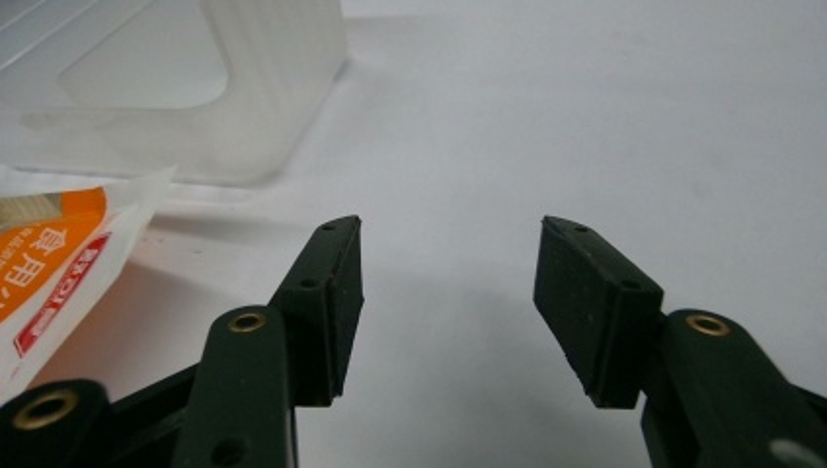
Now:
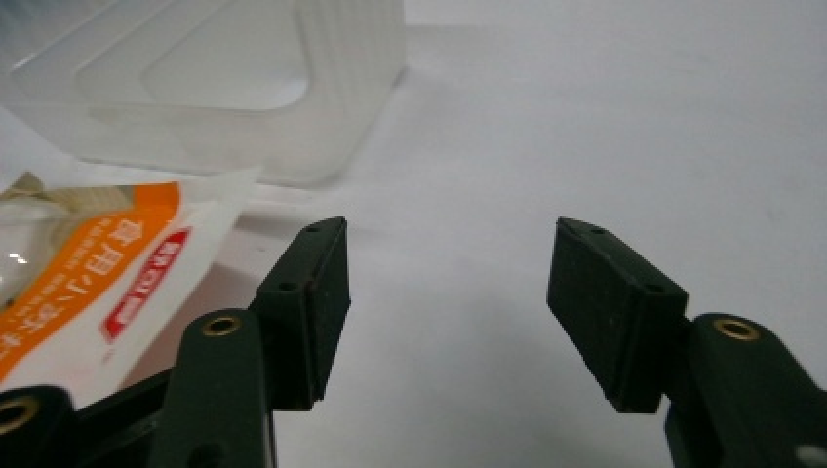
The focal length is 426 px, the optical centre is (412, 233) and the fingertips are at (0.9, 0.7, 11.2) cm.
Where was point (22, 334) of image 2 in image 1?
out of view
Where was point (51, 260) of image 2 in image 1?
out of view
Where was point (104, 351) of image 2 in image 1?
[14, 366]
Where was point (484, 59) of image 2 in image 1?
[426, 48]
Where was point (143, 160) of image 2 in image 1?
[77, 167]
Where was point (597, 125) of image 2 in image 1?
[537, 111]
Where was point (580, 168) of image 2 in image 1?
[521, 155]
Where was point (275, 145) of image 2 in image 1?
[205, 144]
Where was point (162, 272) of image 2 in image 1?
[78, 280]
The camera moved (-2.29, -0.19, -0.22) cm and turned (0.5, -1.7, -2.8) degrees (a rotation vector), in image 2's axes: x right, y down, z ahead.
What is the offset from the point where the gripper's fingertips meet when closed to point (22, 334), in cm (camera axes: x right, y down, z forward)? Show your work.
Same point in image 1: out of view, so can't triangulate
Depth ≈ 16.1 cm
Right of the camera ≈ -14.9 cm
Down from the camera ≈ 3.9 cm
Offset = (right, down, depth) - fingertips = (-14.9, 3.9, 16.1) - (0.9, 0.7, 11.2) = (-15.8, 3.2, 4.9) cm
If I closed now, would that point be between the fingertips? no
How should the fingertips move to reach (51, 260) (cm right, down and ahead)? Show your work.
Same point in image 1: out of view, so can't triangulate
Depth ≈ 18.4 cm
Right of the camera ≈ -15.8 cm
Down from the camera ≈ 1.2 cm
Offset = (right, down, depth) - fingertips = (-15.8, 1.2, 18.4) - (0.9, 0.7, 11.2) = (-16.7, 0.5, 7.2) cm
If I closed now, would that point be between the fingertips? no
